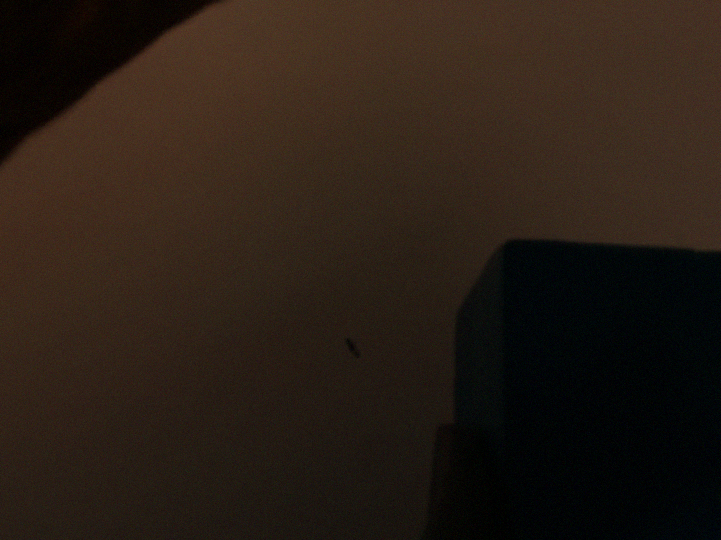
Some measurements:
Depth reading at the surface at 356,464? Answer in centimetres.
About 21.5 centimetres
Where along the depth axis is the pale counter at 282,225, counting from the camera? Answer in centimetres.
About 22.5 centimetres
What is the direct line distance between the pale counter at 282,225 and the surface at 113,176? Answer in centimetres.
About 5.6 centimetres
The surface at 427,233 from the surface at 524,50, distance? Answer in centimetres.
About 7.4 centimetres
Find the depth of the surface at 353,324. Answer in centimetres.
About 22.2 centimetres
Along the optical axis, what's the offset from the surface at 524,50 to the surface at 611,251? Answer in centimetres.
About -13.8 centimetres
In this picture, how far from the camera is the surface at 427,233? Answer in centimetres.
About 22.8 centimetres
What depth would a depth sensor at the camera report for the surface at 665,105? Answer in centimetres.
About 24.0 centimetres
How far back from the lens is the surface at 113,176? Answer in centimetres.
About 22.3 centimetres
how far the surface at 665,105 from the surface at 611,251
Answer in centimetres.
About 16.6 centimetres
